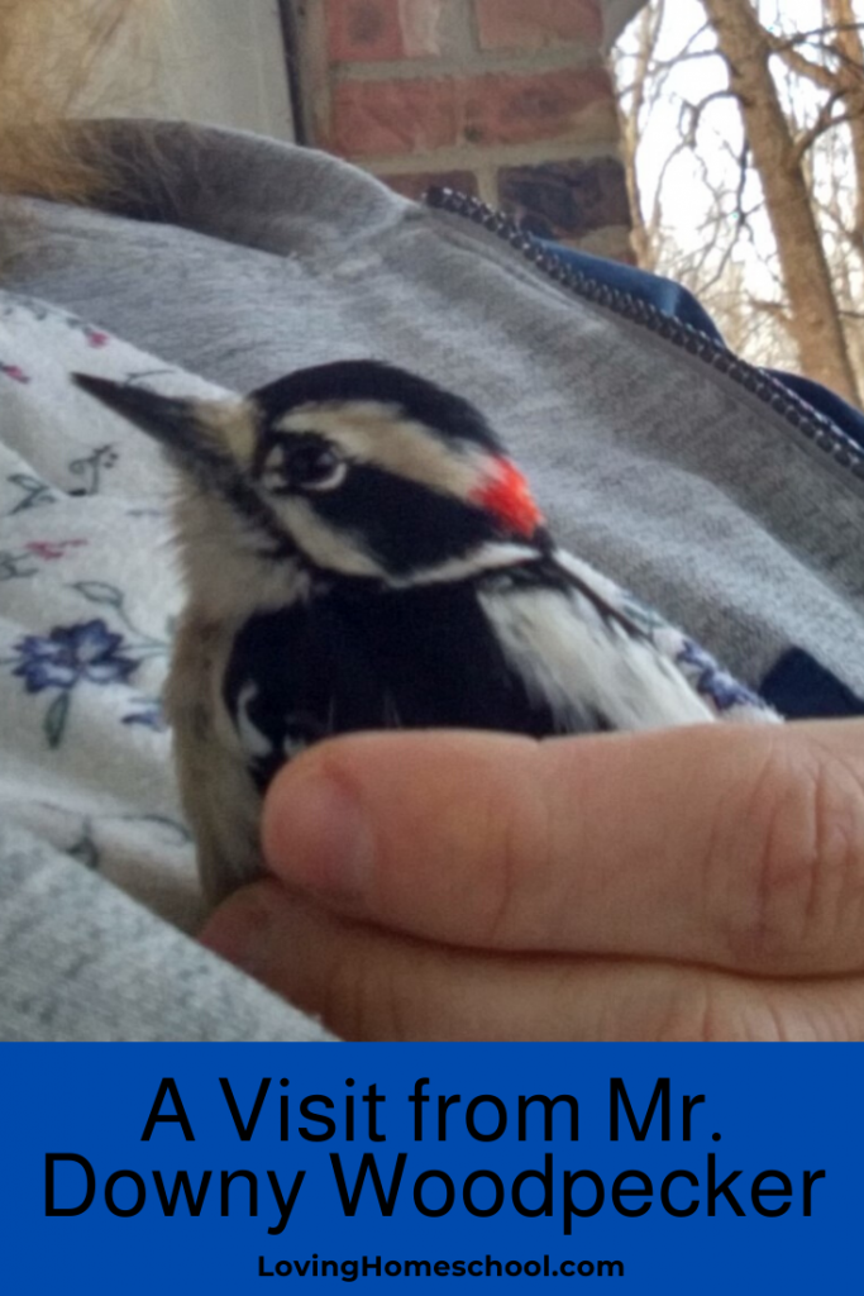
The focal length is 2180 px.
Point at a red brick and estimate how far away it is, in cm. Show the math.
Position in the image: (469, 112)
Edges: (332, 124), (611, 101)
Apparent size = √((611 − 332)² + (124 − 101)²) = 280 px
True size ≈ 17.0 cm
Depth = focal length × true size / apparent size = 2180 × 17.0 / 280 = 132.4 cm
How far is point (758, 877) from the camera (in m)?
0.512
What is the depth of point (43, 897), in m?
0.441
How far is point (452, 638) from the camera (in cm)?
44.5
